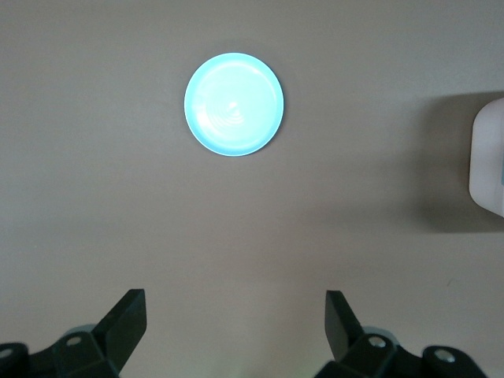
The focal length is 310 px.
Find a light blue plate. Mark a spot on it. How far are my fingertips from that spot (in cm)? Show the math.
Where the fingertips would meet: at (235, 307), depth ~ 16.4 cm
Light blue plate: at (233, 102), depth ~ 57.4 cm
Ahead = object depth - fingertip depth = 57.4 - 16.4 = 41.0 cm
Right of the fingertips ~ -2.9 cm
Down from the fingertips ~ -23.1 cm
Distance = sqrt(ahead**2 + right**2 + down**2) = sqrt(41.0**2 + (-2.9)**2 + (-23.1)**2) = 47.1 cm
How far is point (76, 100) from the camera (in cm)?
60.3
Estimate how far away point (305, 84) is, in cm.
56.1
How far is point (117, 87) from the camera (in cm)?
59.1
